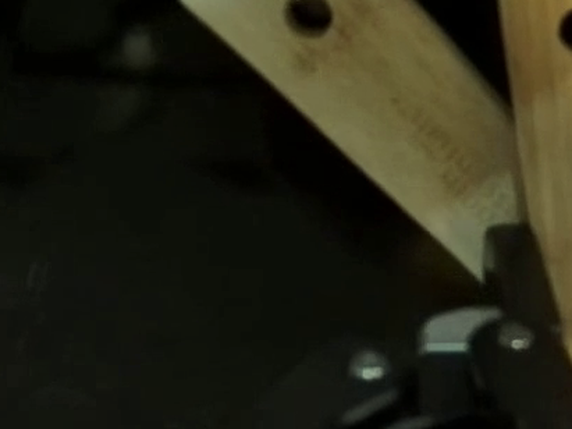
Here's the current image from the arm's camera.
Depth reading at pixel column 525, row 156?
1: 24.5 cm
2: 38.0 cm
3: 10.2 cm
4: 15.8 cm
4
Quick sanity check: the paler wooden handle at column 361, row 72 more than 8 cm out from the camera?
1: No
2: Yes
2
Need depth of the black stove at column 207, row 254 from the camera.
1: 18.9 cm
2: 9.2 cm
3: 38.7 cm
1
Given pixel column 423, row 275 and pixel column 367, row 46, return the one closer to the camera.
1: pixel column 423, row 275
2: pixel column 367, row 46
2
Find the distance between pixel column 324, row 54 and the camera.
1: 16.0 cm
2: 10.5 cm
1
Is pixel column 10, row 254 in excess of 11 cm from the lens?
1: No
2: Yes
2
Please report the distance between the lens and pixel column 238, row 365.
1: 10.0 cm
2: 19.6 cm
2
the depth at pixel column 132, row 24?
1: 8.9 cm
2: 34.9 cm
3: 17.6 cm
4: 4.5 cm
3
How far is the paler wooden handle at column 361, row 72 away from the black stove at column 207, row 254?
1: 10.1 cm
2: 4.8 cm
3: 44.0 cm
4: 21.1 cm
2
